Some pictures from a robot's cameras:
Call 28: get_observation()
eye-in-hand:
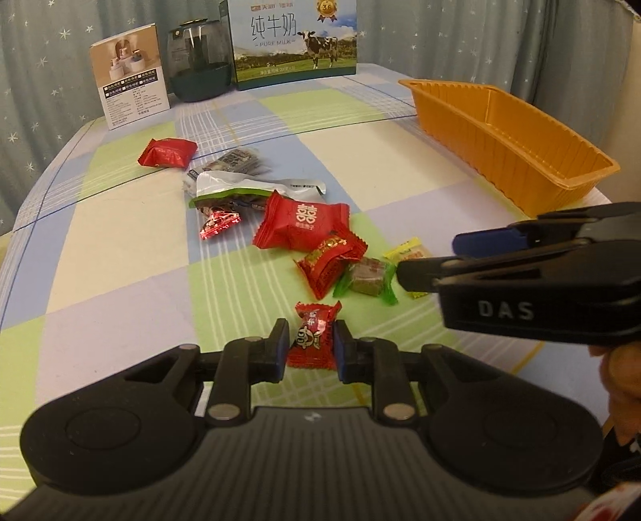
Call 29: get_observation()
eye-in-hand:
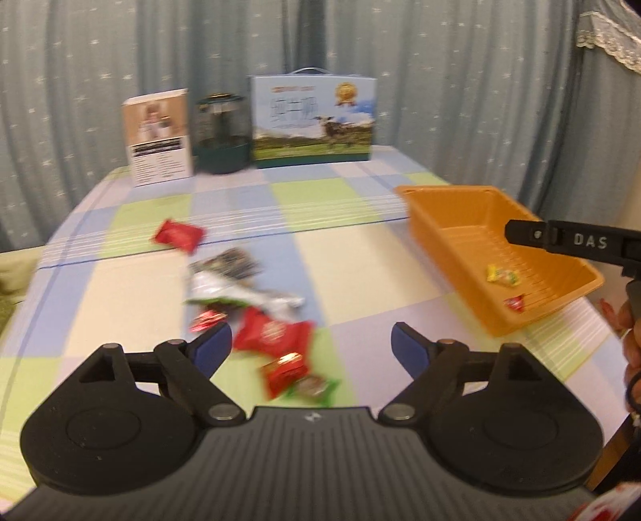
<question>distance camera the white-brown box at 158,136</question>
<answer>20.4 inches.</answer>
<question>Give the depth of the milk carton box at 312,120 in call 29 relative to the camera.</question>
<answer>23.6 inches.</answer>
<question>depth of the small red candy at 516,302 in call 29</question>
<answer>11.3 inches.</answer>
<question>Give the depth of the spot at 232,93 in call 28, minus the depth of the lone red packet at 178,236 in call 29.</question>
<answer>5.4 inches.</answer>
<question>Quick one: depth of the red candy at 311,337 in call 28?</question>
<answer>5.9 inches.</answer>
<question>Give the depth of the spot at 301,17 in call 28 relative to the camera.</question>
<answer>18.1 inches.</answer>
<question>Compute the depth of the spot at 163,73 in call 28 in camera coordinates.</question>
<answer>17.2 inches.</answer>
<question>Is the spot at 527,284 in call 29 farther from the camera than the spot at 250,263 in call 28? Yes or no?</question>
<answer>Yes.</answer>
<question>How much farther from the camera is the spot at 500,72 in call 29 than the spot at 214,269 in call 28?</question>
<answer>23.9 inches.</answer>
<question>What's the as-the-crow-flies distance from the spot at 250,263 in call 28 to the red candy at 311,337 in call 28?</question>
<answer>3.4 inches.</answer>
